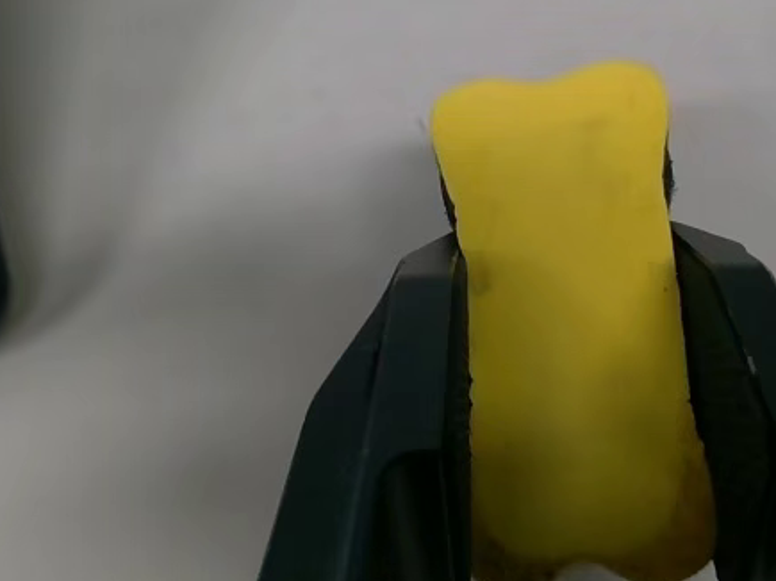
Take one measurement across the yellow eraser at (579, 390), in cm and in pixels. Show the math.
True span ≈ 6.2 cm
Edge pixels: (547, 80), (598, 564)
Span in pixels = √((598 - 547)² + (564 - 80)²) = 487 px
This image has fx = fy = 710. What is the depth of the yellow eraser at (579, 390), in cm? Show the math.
Distance from the camera = focal length · true span / span in pixels = 710 · 6.2 / 487 = 9.0 cm
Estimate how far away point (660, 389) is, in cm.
8.2
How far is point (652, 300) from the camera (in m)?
0.09
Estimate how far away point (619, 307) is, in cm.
8.5
